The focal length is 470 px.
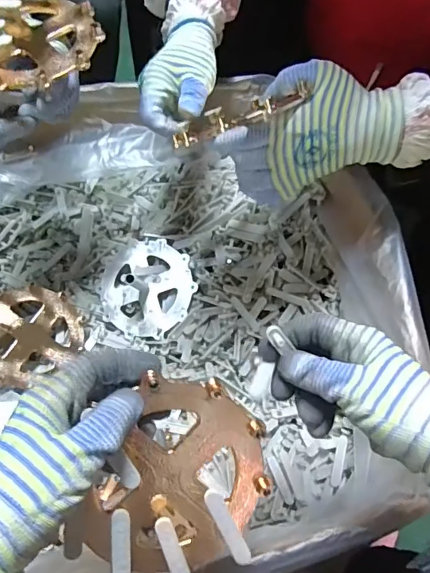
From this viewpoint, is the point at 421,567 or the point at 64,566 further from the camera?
the point at 64,566

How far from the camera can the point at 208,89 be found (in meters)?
0.502

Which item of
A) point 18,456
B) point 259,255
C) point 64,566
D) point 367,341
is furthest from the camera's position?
point 259,255

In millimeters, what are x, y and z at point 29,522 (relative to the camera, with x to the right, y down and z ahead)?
(-88, 112, 216)

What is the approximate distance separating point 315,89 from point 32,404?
13.29 inches

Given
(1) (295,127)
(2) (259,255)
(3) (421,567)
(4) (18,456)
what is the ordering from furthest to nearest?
(2) (259,255), (1) (295,127), (3) (421,567), (4) (18,456)

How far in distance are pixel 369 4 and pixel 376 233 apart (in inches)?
10.17

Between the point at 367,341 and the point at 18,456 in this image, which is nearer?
the point at 18,456

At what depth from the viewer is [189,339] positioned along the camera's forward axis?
2.002ft

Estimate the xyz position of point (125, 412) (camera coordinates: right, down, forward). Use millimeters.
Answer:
(-50, 71, 259)

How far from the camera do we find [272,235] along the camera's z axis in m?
0.604

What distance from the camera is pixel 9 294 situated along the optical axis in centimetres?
59.3

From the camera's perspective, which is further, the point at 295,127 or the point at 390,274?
the point at 390,274

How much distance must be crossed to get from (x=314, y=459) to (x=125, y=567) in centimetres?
30.9

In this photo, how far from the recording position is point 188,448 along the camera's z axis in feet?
0.976

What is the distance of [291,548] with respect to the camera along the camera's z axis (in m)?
0.358

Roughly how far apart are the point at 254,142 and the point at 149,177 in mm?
303

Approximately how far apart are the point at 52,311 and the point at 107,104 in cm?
30.6

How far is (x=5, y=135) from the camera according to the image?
45.7 cm

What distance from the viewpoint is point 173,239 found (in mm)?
641

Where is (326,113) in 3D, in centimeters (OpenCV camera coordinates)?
(9.6, -14.8, 41.5)

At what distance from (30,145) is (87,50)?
28.6cm

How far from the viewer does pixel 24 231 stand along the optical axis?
69.1 cm
